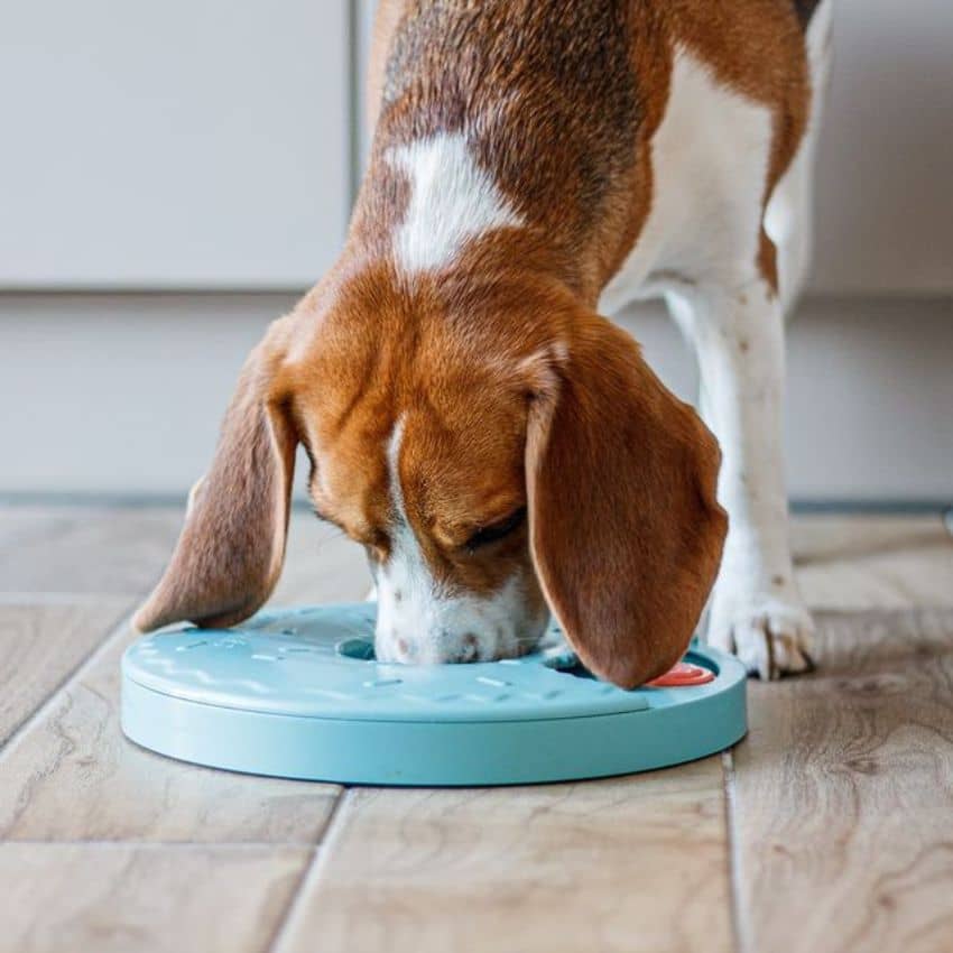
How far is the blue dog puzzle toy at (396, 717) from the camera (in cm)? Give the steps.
Endpoints: (121, 694), (745, 694)
Actual span ≈ 23.5 cm
Span in pixels = 745 - 121 = 624 px
Focal length ≈ 3040 px
Distance = focal length * actual span / span in pixels = 3040 * 23.5 / 624 = 114.5 cm
